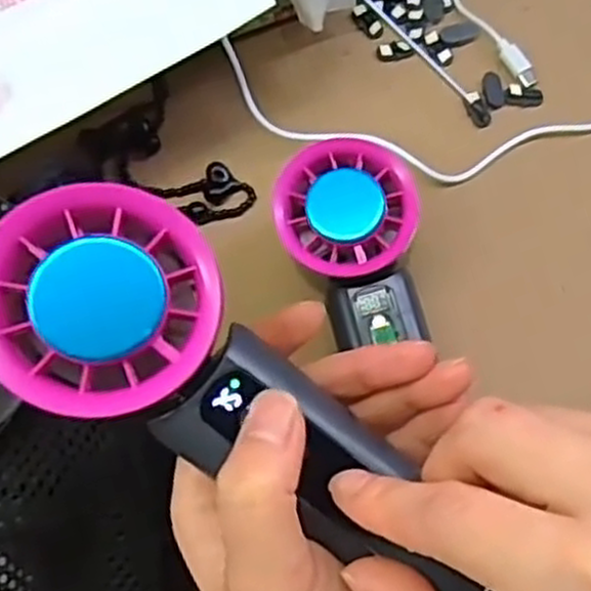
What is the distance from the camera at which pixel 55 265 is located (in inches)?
8.18

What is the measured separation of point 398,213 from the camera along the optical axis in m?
0.33

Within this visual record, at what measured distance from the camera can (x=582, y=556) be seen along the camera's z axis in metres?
0.15

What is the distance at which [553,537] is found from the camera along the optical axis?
0.16 metres

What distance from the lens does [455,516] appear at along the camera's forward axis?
17.7 cm

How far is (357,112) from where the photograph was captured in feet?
1.32

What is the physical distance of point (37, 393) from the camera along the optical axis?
8.23 inches

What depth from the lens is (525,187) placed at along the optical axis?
391 millimetres
